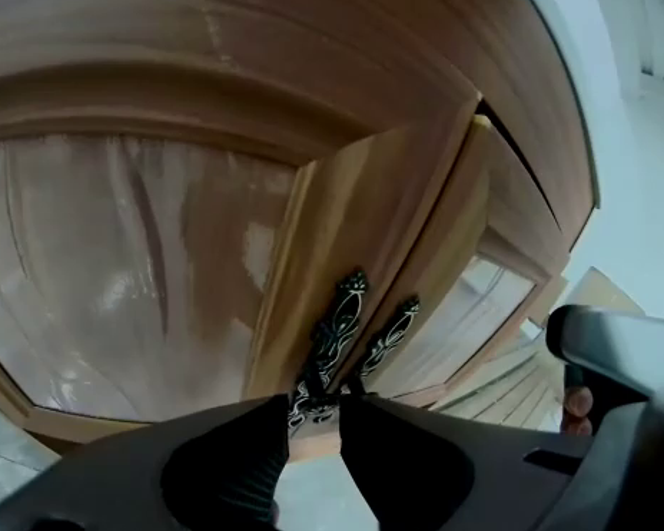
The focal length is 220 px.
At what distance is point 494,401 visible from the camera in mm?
733

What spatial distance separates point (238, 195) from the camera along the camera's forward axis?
75 millimetres

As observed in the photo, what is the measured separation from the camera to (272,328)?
0.091 m

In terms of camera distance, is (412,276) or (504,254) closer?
(412,276)

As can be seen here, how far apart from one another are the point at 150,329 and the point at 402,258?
0.404ft

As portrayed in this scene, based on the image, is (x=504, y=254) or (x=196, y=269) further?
(x=504, y=254)

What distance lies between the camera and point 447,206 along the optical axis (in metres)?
0.086

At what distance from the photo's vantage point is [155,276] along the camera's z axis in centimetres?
7.4

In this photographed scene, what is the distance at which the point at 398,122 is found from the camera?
0.248 feet

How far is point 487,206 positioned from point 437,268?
39mm

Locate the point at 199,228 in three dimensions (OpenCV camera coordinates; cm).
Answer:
(-4.9, -1.5, 7.2)

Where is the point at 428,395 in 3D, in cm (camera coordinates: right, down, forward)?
(14.0, 18.0, 26.0)

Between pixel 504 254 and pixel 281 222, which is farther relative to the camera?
pixel 504 254

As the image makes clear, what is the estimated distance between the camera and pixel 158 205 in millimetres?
62

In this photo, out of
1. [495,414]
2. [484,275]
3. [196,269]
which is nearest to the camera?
[196,269]

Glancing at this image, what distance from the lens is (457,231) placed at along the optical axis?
0.313ft

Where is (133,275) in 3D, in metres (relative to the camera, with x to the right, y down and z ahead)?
(-0.083, 0.002, 0.070)

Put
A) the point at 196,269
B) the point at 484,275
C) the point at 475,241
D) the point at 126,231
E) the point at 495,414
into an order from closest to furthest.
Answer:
the point at 126,231 < the point at 196,269 < the point at 475,241 < the point at 484,275 < the point at 495,414

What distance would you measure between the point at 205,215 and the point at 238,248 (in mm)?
17

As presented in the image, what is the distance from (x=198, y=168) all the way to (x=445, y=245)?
10.6cm

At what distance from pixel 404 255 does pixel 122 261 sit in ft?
0.389

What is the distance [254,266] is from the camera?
0.260 feet
